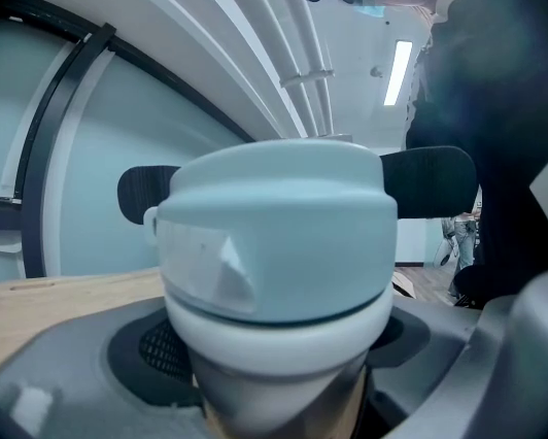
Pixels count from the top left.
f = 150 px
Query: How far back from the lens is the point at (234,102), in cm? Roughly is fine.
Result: 99 centimeters.
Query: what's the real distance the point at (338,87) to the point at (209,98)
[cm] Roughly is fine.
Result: 233 centimeters.
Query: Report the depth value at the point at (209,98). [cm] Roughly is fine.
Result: 92 centimeters.
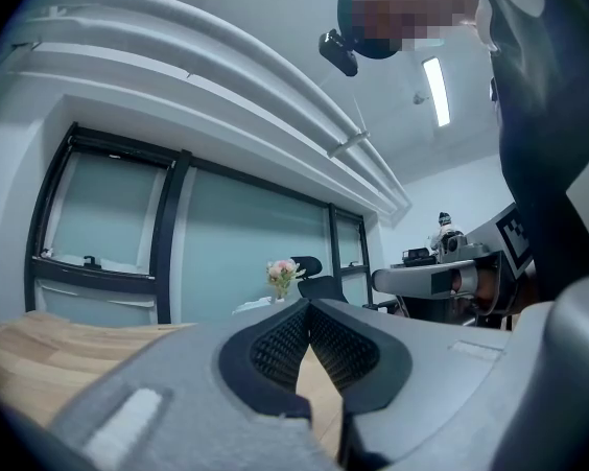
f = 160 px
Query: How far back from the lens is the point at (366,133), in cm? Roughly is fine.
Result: 102 centimeters.
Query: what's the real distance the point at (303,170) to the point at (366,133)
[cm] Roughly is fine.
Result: 62 centimeters.
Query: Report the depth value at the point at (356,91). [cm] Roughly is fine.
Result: 155 centimeters.
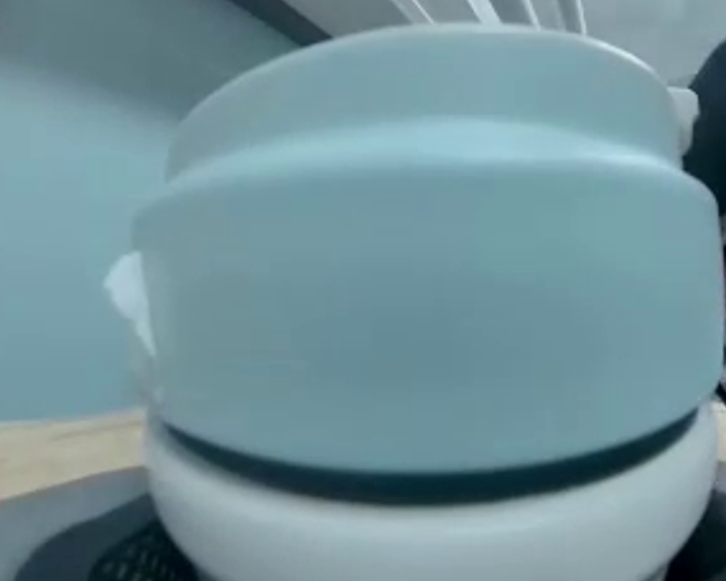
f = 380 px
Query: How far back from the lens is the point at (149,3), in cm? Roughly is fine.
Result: 77 centimeters.
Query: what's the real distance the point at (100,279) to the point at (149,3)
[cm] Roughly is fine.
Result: 67 centimeters.
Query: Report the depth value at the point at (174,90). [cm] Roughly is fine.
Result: 86 centimeters.
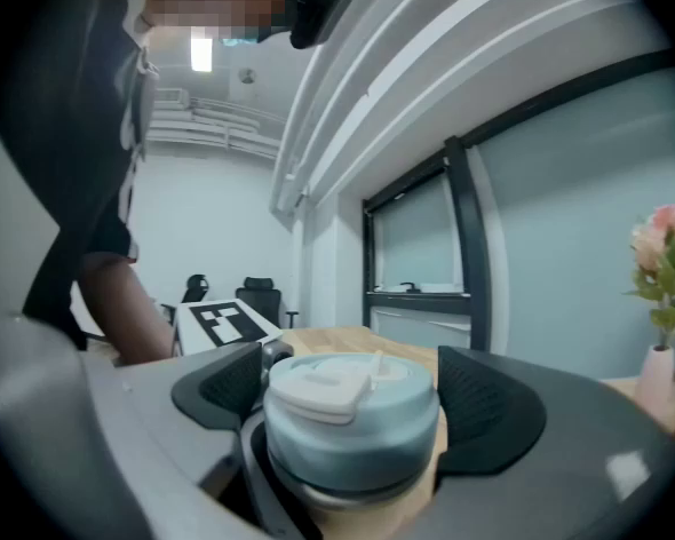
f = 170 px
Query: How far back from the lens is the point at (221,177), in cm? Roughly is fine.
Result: 190 centimeters.
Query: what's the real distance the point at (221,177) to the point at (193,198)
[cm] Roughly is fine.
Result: 45 centimeters.
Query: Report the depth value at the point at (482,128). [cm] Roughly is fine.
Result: 57 centimeters.
